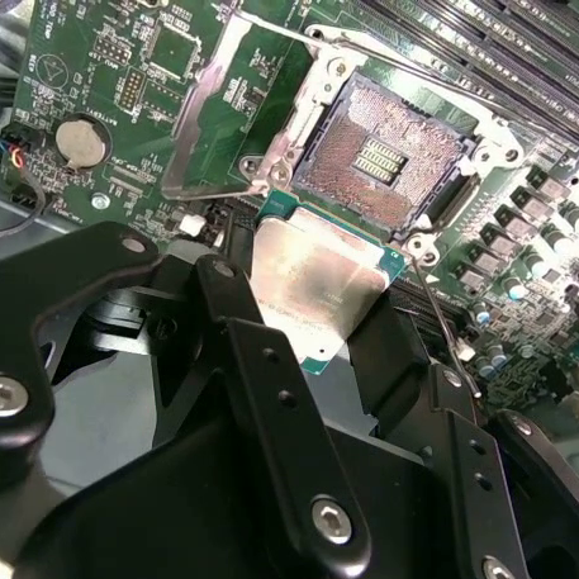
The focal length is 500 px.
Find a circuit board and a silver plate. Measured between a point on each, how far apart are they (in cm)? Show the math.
Circuit board: at (119, 63), depth ≈ 19.1 cm
Silver plate: at (317, 281), depth ≈ 15.2 cm
Gap in the image plane ≈ 11.2 cm
Depth gap = 19.1 - 15.2 = 3.9 cm
Total distance = √(gap in the image plane² + depth gap²) = √(11.2² + 3.9²) = 11.9 cm
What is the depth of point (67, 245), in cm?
9.7
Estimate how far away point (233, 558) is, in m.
0.06
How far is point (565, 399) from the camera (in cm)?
25.6
